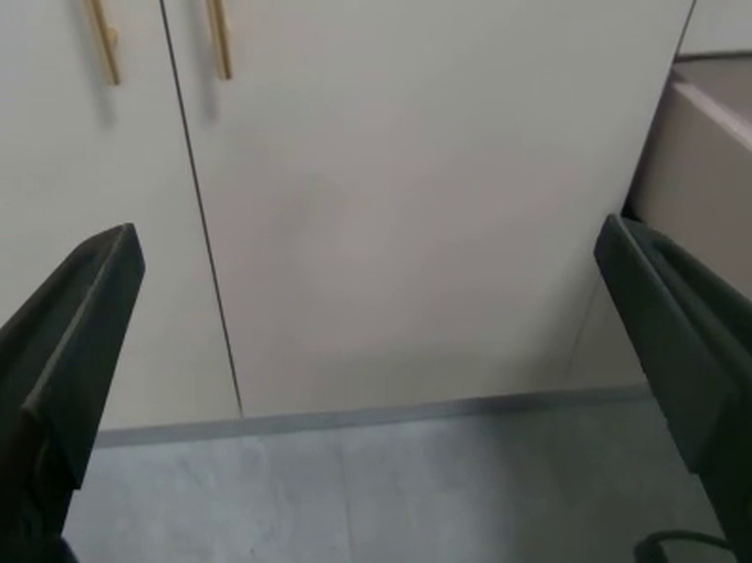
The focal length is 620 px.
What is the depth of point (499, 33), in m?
0.45
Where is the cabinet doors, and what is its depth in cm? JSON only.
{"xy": [386, 167], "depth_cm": 51.0}
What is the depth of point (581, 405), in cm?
83.4
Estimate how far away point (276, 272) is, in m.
0.57
